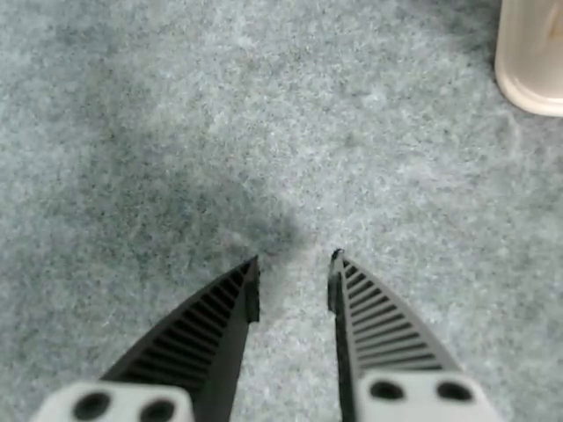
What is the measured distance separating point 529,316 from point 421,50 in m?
0.10

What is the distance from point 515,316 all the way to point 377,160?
2.88 inches

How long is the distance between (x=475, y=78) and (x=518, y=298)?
3.18 inches

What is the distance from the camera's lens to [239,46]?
0.523ft

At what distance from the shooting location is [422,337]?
8.3 cm

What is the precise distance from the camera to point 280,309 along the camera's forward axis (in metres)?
0.15

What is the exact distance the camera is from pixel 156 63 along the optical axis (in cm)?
16.4

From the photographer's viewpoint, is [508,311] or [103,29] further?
[103,29]

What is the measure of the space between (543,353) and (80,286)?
0.18 m

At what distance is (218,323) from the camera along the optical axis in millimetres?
103

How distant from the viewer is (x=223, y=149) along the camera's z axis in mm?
157

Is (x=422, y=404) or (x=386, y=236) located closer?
(x=422, y=404)

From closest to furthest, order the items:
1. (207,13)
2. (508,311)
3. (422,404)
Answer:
(422,404), (508,311), (207,13)

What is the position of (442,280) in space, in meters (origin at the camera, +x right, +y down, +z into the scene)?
(0.058, 0.025, 0.144)

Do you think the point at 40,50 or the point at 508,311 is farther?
the point at 40,50

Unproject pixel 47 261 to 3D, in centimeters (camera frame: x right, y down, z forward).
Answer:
(-9.8, 2.1, 16.6)

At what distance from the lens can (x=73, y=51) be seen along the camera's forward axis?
6.68 inches

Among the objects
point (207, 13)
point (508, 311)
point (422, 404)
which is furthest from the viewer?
point (207, 13)

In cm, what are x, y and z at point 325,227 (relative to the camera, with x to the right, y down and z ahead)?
(1.6, 0.6, 14.9)

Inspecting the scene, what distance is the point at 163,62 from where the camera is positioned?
16.3 centimetres

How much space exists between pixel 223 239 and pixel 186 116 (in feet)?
0.17

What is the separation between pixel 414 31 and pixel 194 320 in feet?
0.43

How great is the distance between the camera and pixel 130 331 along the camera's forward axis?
0.516ft
